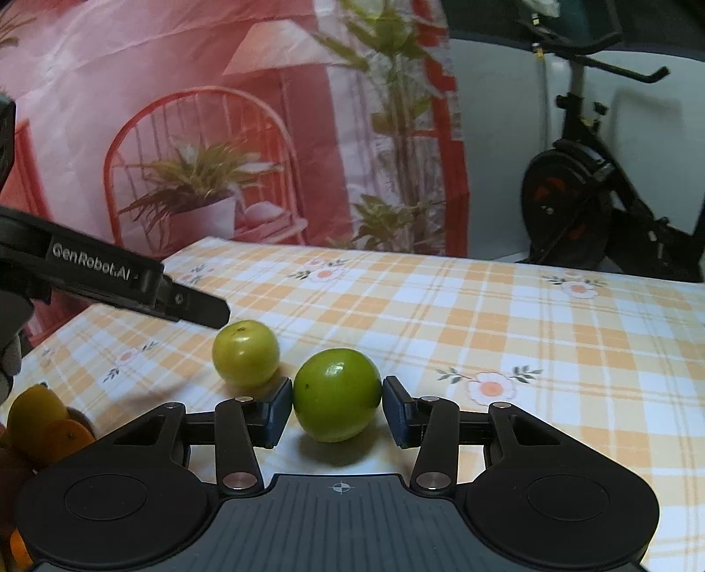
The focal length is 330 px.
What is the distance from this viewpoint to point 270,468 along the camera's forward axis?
159 millimetres

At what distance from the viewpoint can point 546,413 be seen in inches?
5.94

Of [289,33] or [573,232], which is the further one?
[573,232]

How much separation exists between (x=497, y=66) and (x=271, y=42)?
3.387 ft

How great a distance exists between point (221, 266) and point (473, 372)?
0.364m

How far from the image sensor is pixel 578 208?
33.79 inches

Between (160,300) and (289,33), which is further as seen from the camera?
(289,33)

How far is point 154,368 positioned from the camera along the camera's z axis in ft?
0.836

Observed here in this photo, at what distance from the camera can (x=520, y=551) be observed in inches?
1.35

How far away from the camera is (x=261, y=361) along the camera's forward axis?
201mm

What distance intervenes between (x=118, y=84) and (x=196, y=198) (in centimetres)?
31.1

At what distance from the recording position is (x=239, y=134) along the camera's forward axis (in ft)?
1.894

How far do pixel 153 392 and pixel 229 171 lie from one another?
20.28 inches

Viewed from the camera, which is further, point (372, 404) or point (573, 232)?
point (573, 232)

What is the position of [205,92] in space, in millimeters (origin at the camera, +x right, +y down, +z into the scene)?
(-261, -424, 507)

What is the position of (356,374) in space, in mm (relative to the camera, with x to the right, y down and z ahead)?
(8, 27, 134)

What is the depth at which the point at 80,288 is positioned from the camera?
0.321 ft

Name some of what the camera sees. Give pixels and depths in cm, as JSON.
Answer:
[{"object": "tablecloth", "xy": [485, 317], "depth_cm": 24.1}, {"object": "yellow-green fruit", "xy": [246, 352], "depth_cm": 19.7}]
